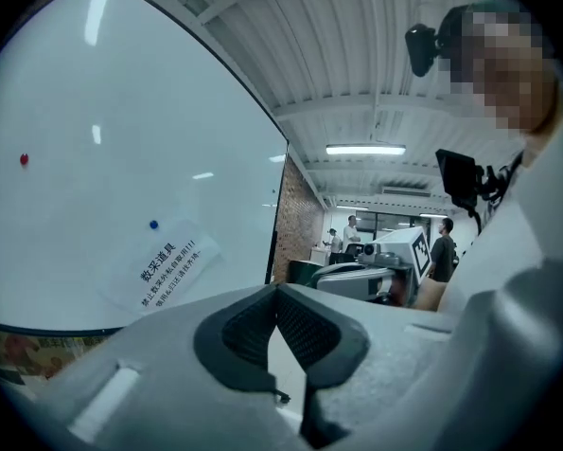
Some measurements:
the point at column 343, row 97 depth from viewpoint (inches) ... 51.6
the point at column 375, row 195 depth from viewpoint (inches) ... 165.4
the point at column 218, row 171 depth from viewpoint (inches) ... 15.7
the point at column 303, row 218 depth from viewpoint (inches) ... 134.9
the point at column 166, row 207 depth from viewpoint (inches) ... 11.0
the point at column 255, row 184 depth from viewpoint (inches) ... 22.3
